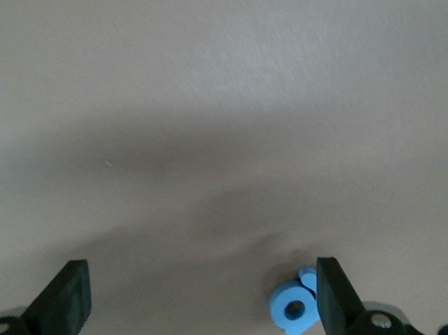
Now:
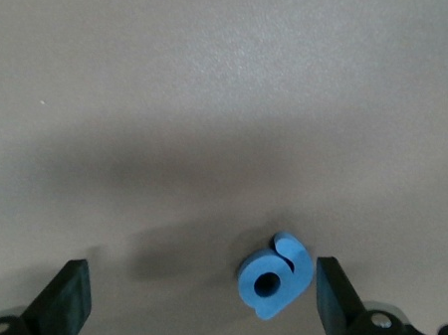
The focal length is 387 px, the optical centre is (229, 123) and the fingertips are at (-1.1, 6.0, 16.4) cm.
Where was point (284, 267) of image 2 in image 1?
[308, 296]
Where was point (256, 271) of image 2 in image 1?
[285, 299]
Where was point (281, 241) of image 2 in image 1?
[306, 275]
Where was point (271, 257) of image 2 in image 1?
[297, 288]
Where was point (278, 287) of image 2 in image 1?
[303, 312]
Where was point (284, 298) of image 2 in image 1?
[308, 321]
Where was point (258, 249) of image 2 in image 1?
[286, 280]
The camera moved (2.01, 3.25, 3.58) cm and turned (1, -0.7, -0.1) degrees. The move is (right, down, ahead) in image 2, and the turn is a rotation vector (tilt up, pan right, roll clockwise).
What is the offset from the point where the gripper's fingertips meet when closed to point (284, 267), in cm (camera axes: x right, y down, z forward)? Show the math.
Same point in image 1: (308, 296)
Lens distortion: small
Without the rotation = (308, 296) rotated by (-1, 0.7, 0.1) degrees = (313, 305)
Disparity in y = 305 - 267 = 38 px
Pixels from centre = 305 - 123 = 182 px
Depth = (focal length * move down - pixels from centre * move ahead) / disparity = (387 * 3.25 - 182 * 3.58) / 38 = (1257.75 - 651.56) / 38 = 606.19 / 38 = 16.0 cm
Right of the camera = (x - centre x) * depth / focal length = (284 - 229) * 16.0 / 387 = 2.3 cm
Down from the camera = (y - centre y) * depth / focal length = (267 - 123) * 16.0 / 387 = 6.0 cm
From the fingertips = (right, down, depth) - fingertips = (2.3, 6.0, 16.0) - (-1.1, 6.0, 16.4) = (3.4, 0.0, -0.4) cm
Between the fingers? maybe
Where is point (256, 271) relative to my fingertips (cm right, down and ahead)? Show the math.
Same point in image 1: (285, 299)
Lens distortion: small
Without the rotation = (285, 299) rotated by (-1, 0.7, 0.1) degrees = (290, 308)
Disparity in y = 308 - 271 = 37 px
Pixels from centre = 308 - 123 = 185 px
Depth = (focal length * move down - pixels from centre * move ahead) / disparity = (387 * 3.25 - 185 * 3.58) / 37 = (1257.75 - 662.3) / 37 = 595.45 / 37 = 16.1 cm
Right of the camera = (x - centre x) * depth / focal length = (256 - 229) * 16.1 / 387 = 1.1 cm
Down from the camera = (y - centre y) * depth / focal length = (271 - 123) * 16.1 / 387 = 6.2 cm
From the fingertips = (right, down, depth) - fingertips = (1.1, 6.2, 16.1) - (-1.1, 6.0, 16.4) = (2.2, 0.2, -0.3) cm
Between the fingers? maybe
